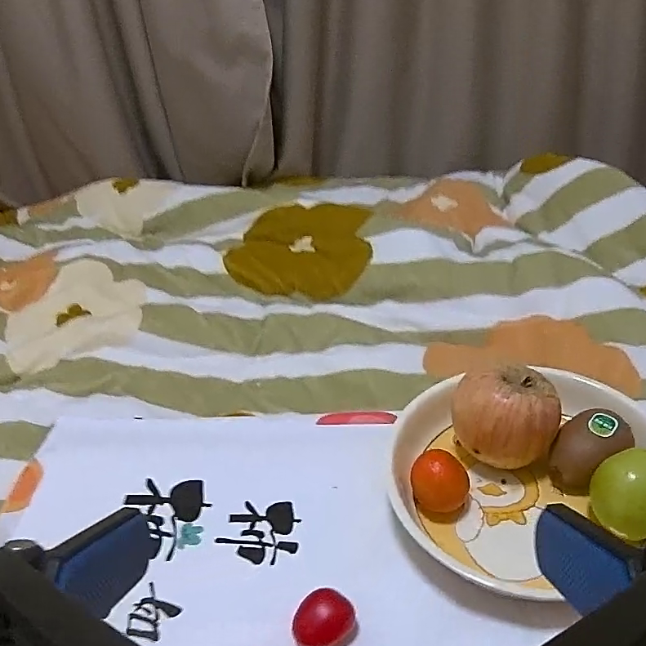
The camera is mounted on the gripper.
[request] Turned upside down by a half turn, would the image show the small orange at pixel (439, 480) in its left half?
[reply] Yes
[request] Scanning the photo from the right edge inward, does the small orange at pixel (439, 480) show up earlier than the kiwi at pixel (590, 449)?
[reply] No
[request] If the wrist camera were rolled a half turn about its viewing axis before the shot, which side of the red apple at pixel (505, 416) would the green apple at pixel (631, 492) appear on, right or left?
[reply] Left
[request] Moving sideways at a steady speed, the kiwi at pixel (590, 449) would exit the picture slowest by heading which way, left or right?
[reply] Left
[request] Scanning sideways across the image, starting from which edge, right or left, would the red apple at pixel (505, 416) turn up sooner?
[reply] Right
